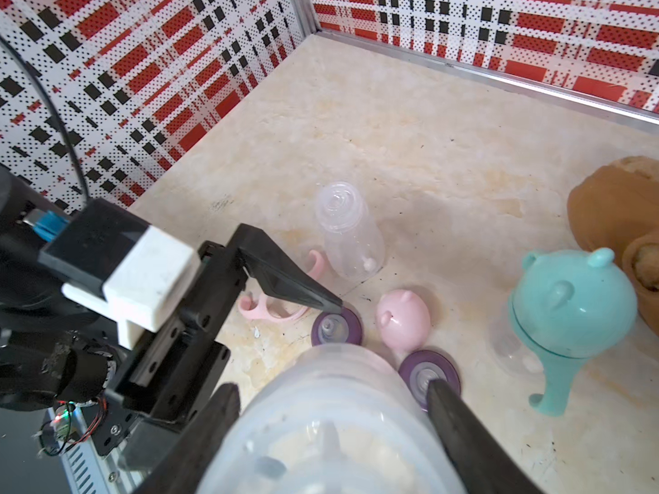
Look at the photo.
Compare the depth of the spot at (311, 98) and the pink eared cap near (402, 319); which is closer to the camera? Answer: The pink eared cap near (402, 319)
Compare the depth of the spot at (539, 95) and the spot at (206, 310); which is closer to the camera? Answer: The spot at (206, 310)
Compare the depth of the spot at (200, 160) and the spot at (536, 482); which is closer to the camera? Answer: The spot at (536, 482)
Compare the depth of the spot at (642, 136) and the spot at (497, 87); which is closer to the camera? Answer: The spot at (642, 136)
